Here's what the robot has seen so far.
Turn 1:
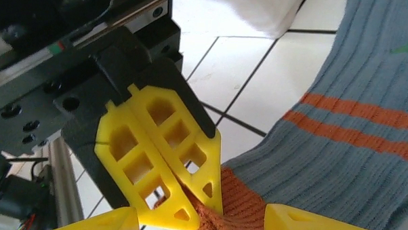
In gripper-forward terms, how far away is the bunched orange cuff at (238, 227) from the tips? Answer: 7 mm
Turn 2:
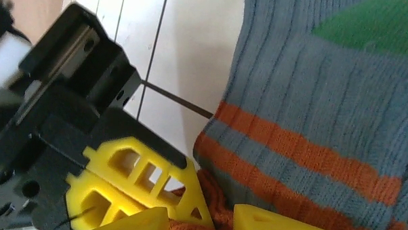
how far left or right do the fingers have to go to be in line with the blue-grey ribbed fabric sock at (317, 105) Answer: right by 43 mm
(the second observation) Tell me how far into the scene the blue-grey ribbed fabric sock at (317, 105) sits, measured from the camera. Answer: 98 mm
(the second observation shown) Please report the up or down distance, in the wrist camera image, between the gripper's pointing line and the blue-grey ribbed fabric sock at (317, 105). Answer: up by 34 mm
